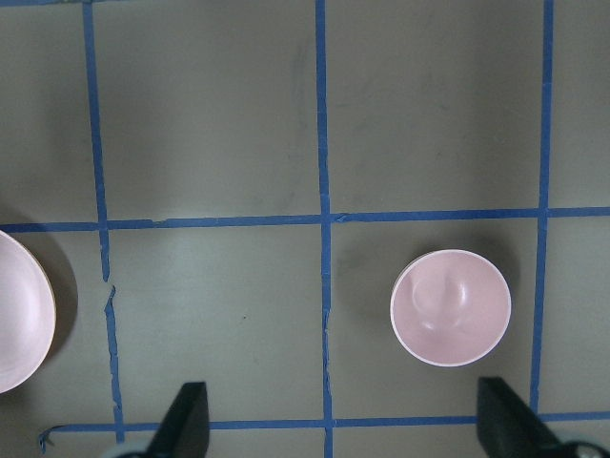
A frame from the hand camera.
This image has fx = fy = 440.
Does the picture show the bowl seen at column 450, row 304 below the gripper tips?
no
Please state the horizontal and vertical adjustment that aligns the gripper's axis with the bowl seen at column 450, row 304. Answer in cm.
14.3 right, then 5.8 down
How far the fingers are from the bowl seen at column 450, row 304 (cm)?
35.9
